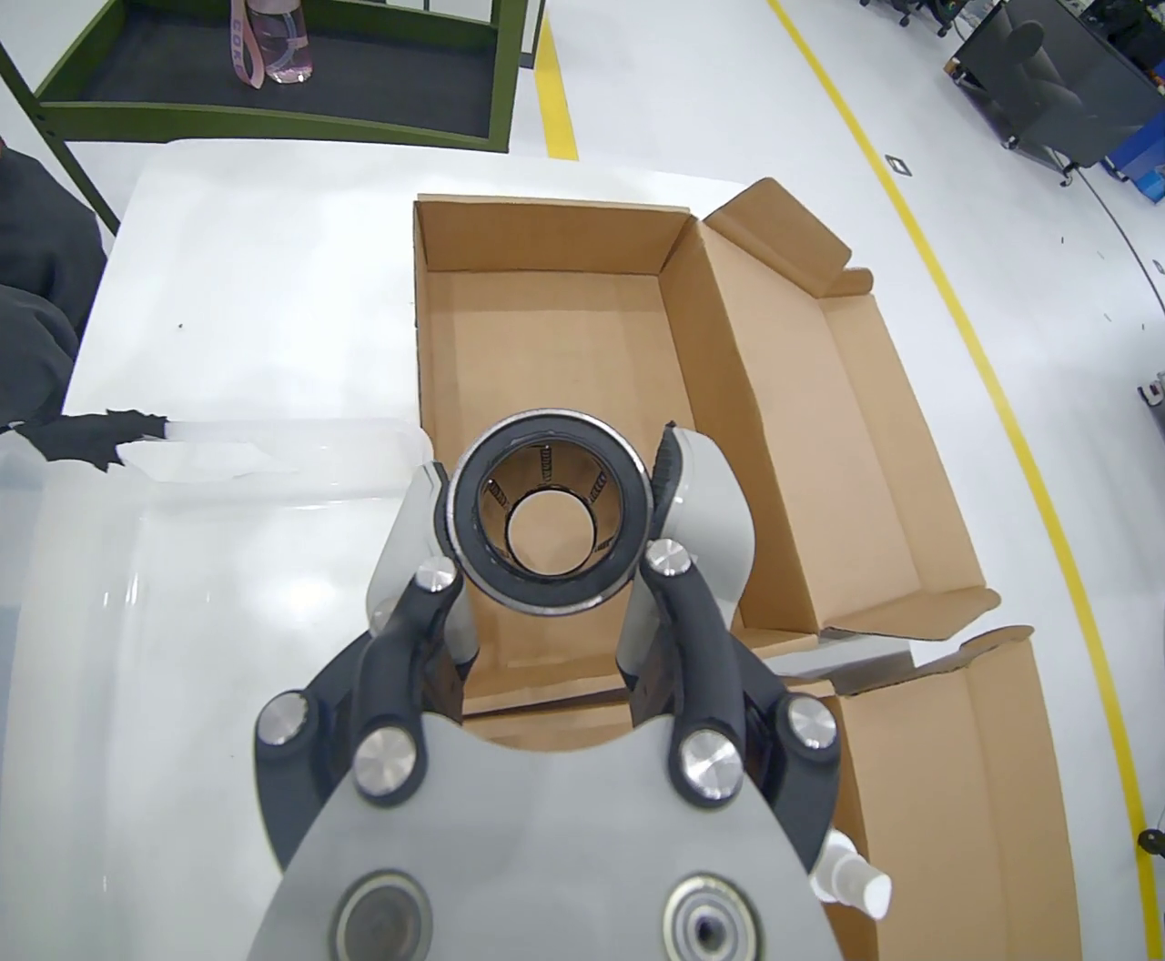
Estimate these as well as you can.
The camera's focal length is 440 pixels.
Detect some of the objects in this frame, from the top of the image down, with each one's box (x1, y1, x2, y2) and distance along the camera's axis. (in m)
- pink water bottle: [247, 0, 312, 84], 0.583 m
- green metal cart: [0, 0, 526, 231], 0.588 m
- open cardboard box: [415, 179, 998, 713], 0.317 m
- white plastic bottle: [809, 828, 892, 920], 0.146 m

